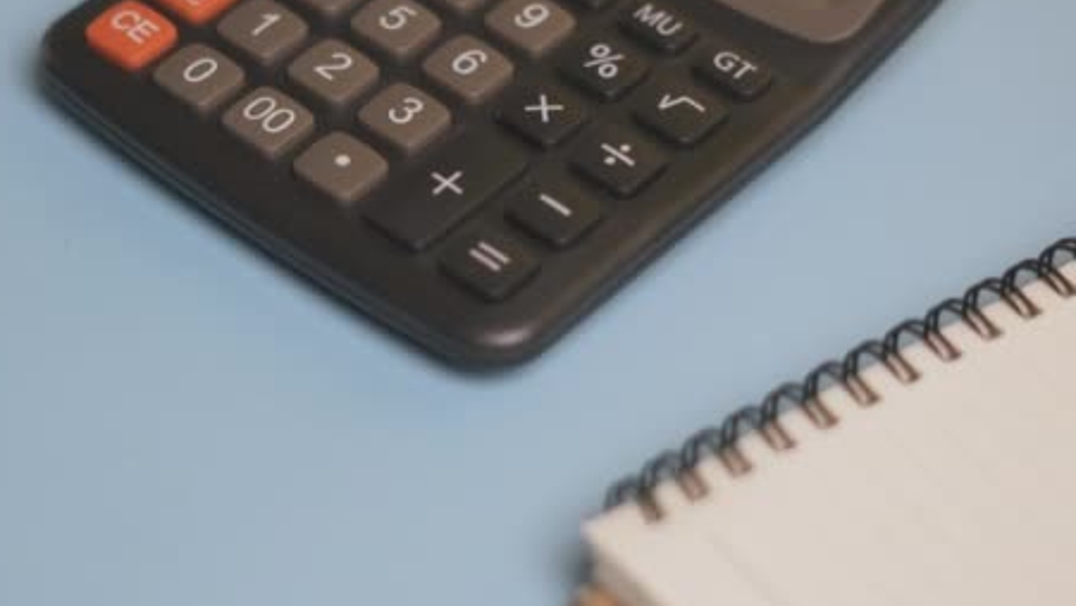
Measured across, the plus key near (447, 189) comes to 0.5 in.
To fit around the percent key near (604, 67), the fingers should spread 0.5 in.
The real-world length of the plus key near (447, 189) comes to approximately 1.2 in.
